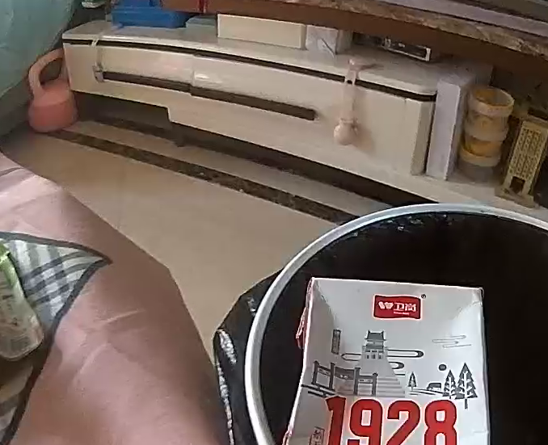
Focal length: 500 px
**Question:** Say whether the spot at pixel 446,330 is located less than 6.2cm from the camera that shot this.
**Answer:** No

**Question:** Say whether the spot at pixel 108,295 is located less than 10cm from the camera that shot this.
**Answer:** No

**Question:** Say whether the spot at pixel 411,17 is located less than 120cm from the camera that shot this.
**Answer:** Yes

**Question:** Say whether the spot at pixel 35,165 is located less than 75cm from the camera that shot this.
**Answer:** No

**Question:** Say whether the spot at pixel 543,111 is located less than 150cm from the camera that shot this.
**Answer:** Yes

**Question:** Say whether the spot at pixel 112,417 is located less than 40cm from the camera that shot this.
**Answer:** Yes

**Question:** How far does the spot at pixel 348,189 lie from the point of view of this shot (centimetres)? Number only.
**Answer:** 115.1

